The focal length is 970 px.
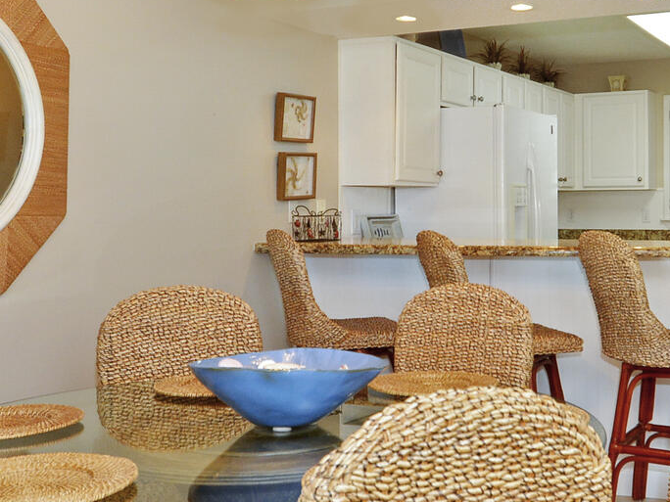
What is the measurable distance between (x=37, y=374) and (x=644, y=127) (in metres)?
5.08

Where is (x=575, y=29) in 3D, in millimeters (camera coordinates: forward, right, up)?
(6164, 1573, 1449)

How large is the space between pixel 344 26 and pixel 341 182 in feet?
2.63

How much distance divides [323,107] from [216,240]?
3.47 ft

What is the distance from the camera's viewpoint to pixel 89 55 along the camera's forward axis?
348 centimetres

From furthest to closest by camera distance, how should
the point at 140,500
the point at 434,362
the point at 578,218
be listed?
the point at 578,218 > the point at 434,362 > the point at 140,500

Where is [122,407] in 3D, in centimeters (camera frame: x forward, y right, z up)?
(223, -46, -34)

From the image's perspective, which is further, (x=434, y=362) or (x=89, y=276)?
(x=89, y=276)

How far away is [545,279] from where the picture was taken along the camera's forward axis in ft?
13.1

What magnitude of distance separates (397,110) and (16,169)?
214 cm

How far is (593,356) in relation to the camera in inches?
155

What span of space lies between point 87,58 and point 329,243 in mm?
1425

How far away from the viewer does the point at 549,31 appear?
634cm

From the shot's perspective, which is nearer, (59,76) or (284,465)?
(284,465)

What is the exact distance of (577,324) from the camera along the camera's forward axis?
3.96 metres

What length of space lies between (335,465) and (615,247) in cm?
250

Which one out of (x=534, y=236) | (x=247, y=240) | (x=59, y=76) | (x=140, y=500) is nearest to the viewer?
(x=140, y=500)

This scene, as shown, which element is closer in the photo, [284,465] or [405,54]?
[284,465]

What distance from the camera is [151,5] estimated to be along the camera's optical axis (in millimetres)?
3746

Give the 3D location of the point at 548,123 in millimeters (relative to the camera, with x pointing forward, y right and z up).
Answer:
(5813, 1307, 781)

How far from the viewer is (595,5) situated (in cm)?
394

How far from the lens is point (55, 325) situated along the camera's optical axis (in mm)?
3382

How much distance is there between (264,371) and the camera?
1741 mm
